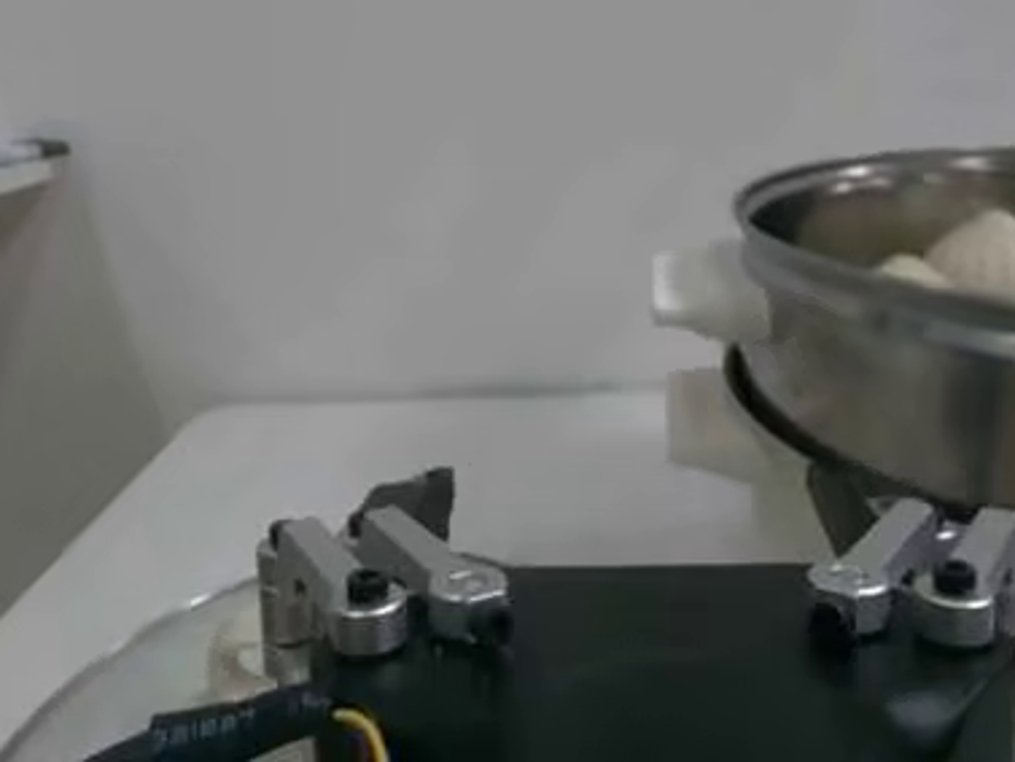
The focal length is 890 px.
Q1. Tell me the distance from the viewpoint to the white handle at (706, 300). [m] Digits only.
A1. 0.344

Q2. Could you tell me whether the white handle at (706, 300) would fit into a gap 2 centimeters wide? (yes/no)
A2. no

